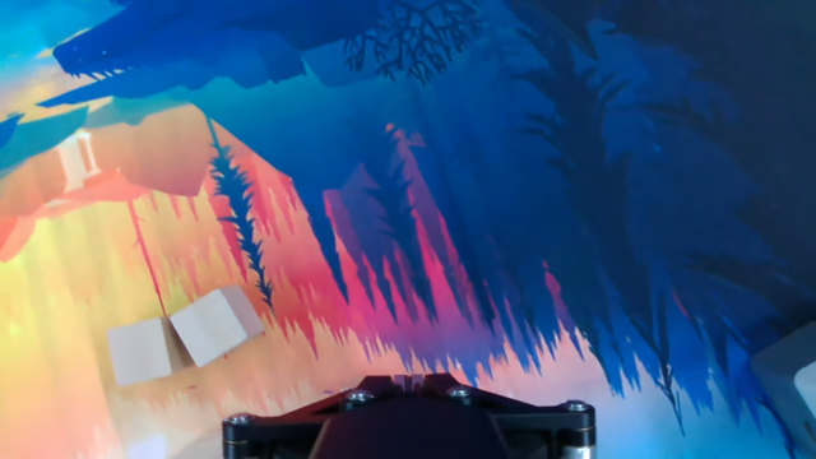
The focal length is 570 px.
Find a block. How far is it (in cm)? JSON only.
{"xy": [217, 324], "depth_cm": 29.5}
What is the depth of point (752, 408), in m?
0.303
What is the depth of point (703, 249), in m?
0.308
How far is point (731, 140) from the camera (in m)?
0.309
